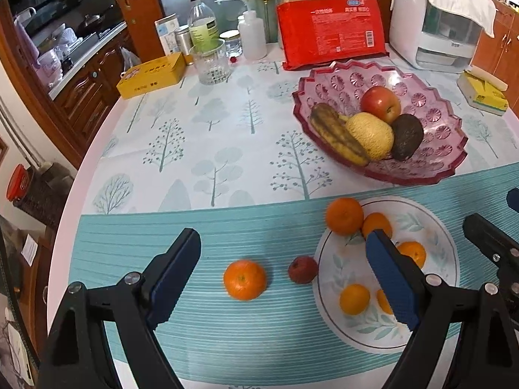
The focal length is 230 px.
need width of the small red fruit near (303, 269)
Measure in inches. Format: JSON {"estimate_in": 1.2}
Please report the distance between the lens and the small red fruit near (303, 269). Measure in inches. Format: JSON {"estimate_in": 8.6}
